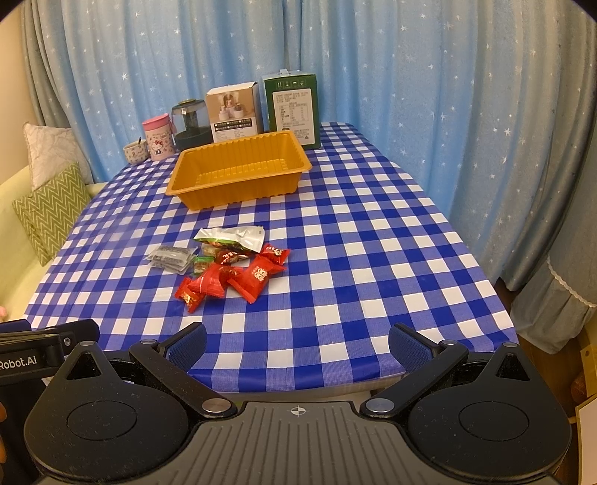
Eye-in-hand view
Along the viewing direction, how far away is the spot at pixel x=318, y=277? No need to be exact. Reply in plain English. Approximately 37cm.
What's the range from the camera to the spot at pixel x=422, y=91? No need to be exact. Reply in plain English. It's 77cm away.
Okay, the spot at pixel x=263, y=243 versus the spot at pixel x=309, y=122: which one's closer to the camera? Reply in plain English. That's the spot at pixel x=263, y=243.
